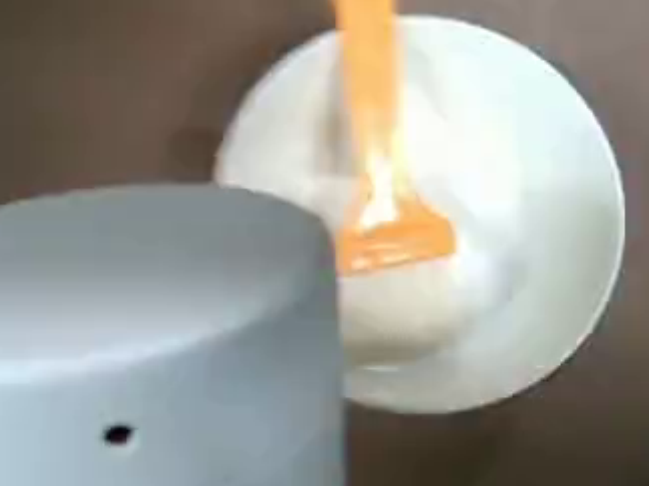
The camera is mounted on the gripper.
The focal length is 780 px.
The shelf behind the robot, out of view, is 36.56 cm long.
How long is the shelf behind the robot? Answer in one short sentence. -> The shelf is 36.56 cm long.
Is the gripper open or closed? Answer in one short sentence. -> It can't be told from this photo, because the gripper's jaws can't be clearly seen.
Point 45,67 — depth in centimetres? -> 27.8 centimeters
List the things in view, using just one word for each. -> Brush, bowl, cylinder, surface
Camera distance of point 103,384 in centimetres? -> 6.3 centimeters
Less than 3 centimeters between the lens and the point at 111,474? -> no
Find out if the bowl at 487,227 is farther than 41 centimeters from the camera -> no
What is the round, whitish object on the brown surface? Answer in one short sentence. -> It is a bowl.
